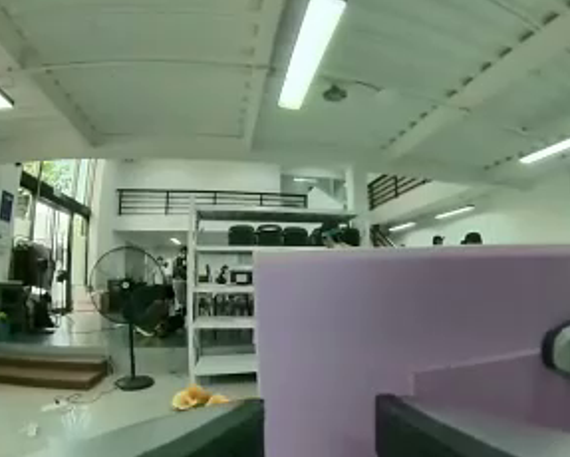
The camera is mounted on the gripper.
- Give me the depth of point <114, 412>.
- about 7 ft
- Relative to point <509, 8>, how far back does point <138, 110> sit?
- about 5 ft
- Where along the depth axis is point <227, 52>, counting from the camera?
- about 7 ft
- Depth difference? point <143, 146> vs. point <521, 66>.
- about 6 ft
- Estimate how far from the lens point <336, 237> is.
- about 11 ft
